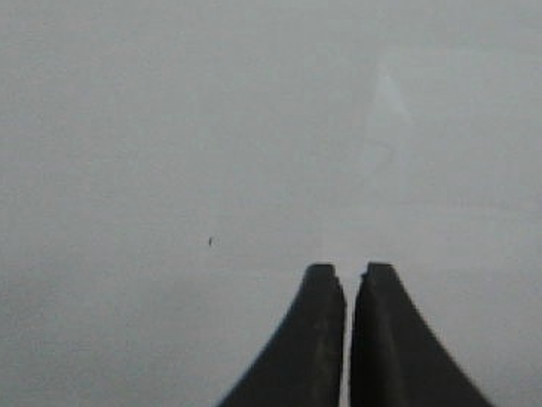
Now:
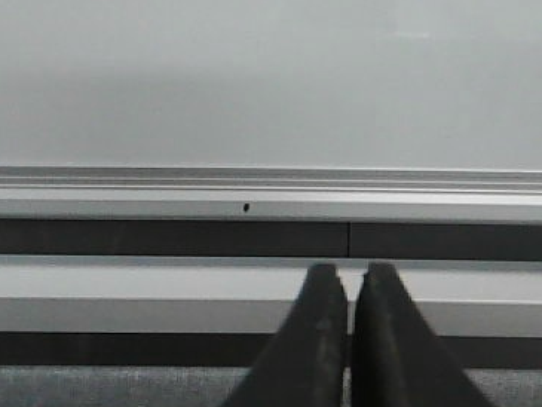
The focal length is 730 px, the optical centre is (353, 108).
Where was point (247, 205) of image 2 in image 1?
out of view
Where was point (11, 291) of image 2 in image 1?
out of view
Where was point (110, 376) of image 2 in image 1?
out of view
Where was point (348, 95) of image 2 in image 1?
out of view
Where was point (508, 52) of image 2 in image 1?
hidden
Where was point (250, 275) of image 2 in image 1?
out of view
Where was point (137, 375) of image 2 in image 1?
out of view
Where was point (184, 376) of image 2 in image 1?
out of view
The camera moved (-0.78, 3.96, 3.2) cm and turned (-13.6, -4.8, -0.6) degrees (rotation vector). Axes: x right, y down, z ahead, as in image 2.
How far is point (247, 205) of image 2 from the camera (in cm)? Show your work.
Same point in image 1: out of view, so can't triangulate
Estimated depth: about 22.2 cm
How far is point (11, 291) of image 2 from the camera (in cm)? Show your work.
Same point in image 1: out of view, so can't triangulate
Estimated depth: about 24.3 cm
